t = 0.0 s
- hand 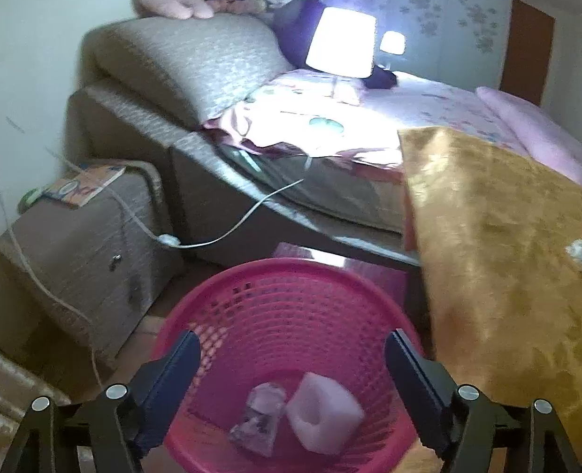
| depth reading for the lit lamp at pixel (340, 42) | 0.599 m |
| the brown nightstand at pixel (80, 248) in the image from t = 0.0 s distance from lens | 0.540 m |
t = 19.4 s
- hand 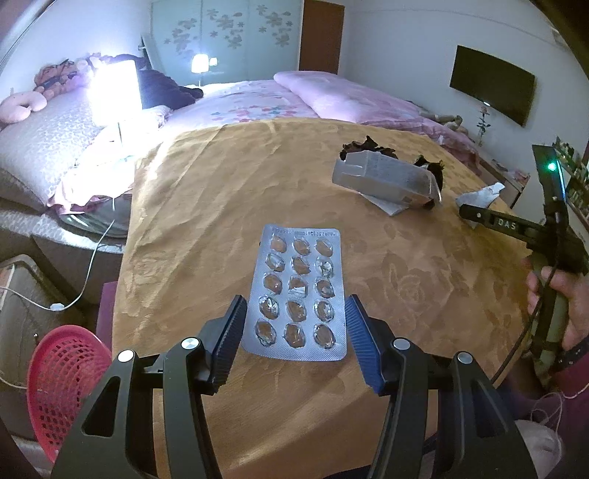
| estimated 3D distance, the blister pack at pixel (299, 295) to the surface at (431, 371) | 0.084 m |
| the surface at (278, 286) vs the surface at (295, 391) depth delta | 0.026 m |
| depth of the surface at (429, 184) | 0.207 m |
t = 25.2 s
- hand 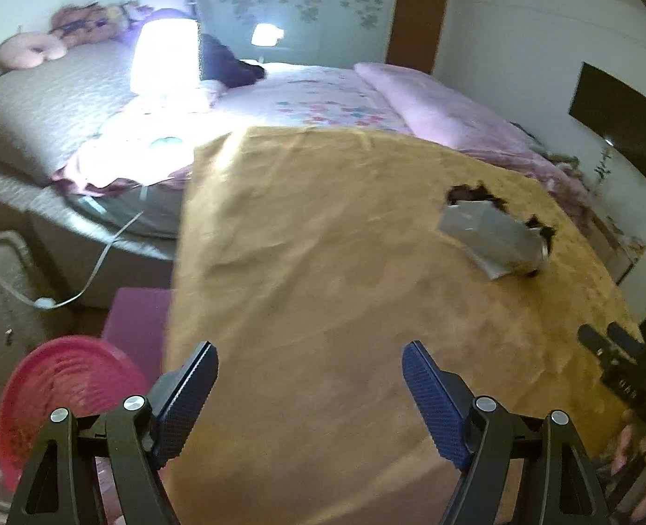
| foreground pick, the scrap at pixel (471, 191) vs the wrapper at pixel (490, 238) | the wrapper |
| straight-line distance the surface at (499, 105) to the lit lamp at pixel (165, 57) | 3.142 m |
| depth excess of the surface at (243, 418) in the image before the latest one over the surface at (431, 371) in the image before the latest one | 0.032 m |
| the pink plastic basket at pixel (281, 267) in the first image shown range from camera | 0.268 m |
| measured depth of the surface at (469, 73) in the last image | 2.654 m |
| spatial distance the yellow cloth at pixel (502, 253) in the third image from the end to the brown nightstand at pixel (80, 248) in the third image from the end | 0.748 m |
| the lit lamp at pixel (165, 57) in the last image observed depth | 0.456 m |
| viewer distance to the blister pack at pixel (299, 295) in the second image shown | 0.130 m |
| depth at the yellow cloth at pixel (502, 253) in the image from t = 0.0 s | 0.197 m |
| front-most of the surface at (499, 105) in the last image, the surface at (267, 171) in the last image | the surface at (267, 171) in the last image |
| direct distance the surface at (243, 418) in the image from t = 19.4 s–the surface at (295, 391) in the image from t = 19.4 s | 0.033 m |
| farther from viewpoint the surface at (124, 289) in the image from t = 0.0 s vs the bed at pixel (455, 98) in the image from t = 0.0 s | the bed at pixel (455, 98) in the image from t = 0.0 s |
